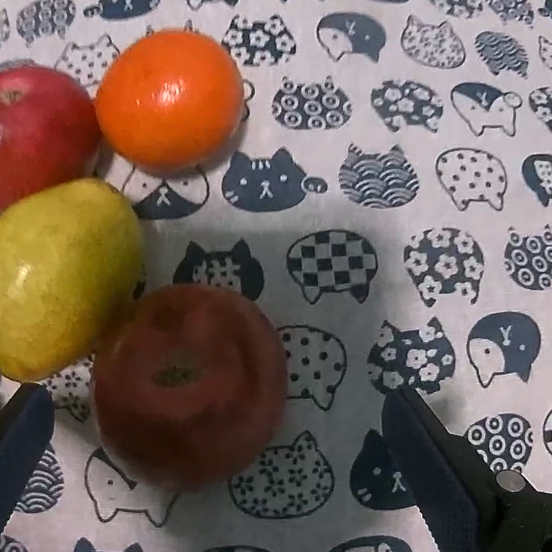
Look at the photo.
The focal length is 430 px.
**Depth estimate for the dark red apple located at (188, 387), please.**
Approx. 12 centimeters.

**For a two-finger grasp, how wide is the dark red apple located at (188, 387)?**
Approx. 6 centimeters.

